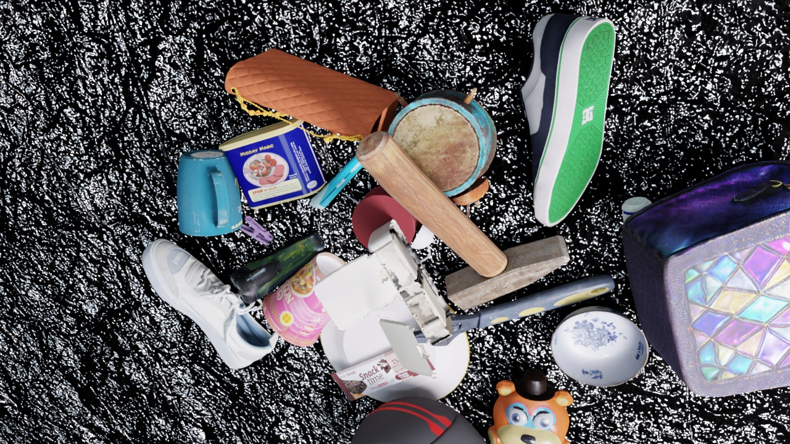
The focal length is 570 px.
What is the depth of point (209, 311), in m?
0.80
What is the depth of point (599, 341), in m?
0.70
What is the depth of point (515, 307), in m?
0.72
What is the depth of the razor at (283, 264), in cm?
80.2
